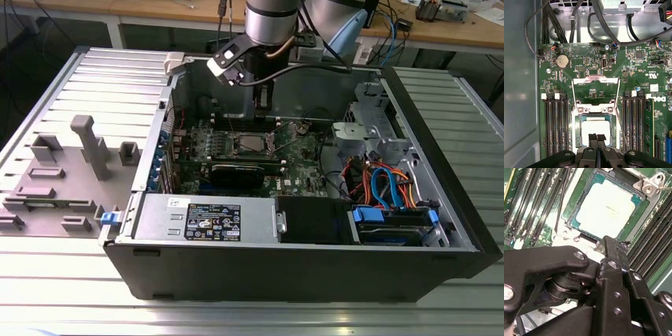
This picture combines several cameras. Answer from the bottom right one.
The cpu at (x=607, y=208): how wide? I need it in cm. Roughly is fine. 4 centimeters
